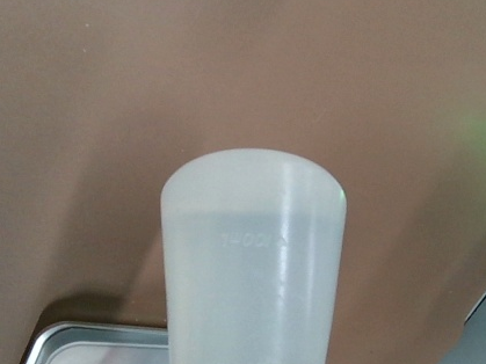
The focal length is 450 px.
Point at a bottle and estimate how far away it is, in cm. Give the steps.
Pixel: (252, 217)
Edge pixels: (168, 328), (329, 328)
Apparent size = 329 − 168 = 161 px
Actual size ≈ 5.4 cm
Depth = focal length × actual size / apparent size = 450 × 5.4 / 161 = 15.1 cm
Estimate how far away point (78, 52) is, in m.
0.273
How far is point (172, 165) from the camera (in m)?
0.344
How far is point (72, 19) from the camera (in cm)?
26.2
